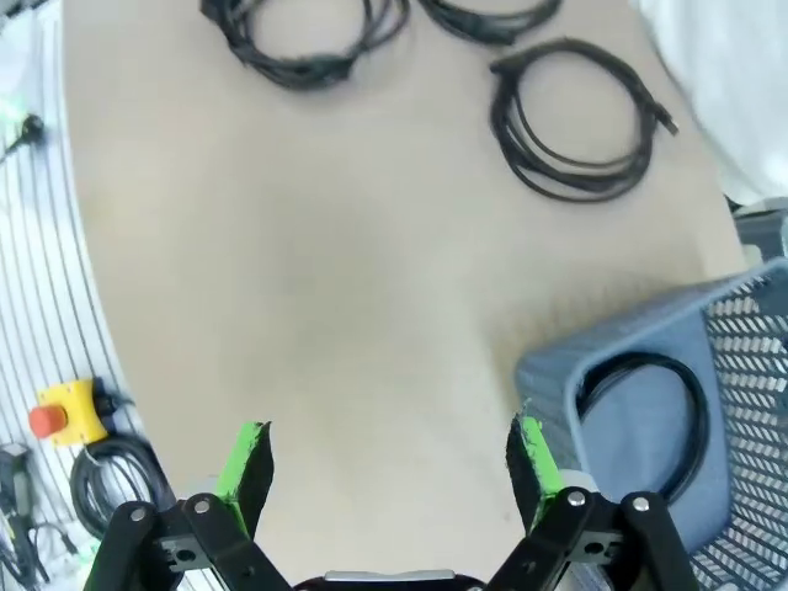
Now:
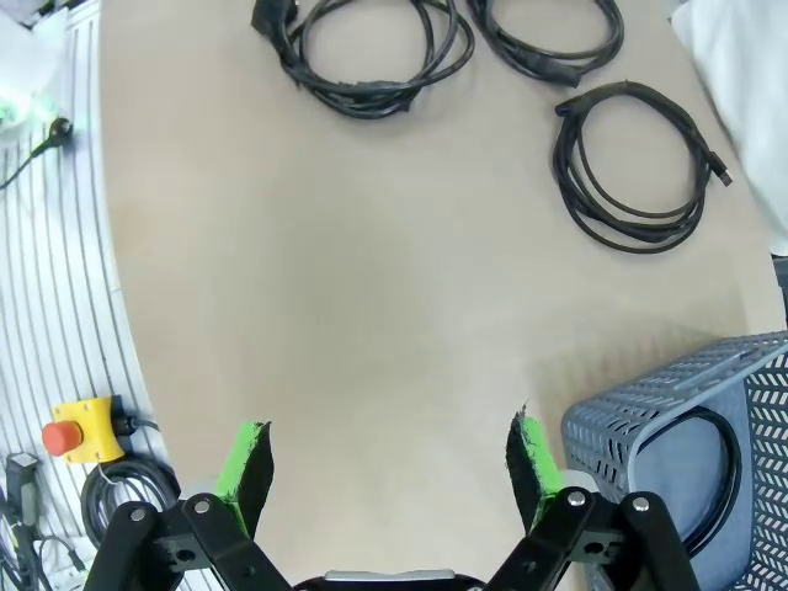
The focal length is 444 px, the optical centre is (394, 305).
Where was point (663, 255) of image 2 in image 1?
[609, 204]
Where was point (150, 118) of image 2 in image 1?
[110, 108]
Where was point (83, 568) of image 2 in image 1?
[76, 552]
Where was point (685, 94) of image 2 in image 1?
[628, 47]
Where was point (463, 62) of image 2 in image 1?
[399, 28]
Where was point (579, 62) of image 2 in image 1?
[516, 22]
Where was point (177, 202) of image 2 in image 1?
[137, 183]
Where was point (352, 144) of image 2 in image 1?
[296, 116]
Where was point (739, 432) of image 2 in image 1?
[704, 381]
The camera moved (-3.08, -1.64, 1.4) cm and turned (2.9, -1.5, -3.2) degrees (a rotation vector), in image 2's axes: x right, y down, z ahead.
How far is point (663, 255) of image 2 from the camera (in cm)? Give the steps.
Match in image 1: (609, 204)
Lens distortion: too large to triangulate
Depth by eye ≈ 33.4 cm
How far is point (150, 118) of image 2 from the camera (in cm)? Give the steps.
Match in image 1: (110, 108)
Lens distortion: too large to triangulate
Depth by eye ≈ 33.3 cm
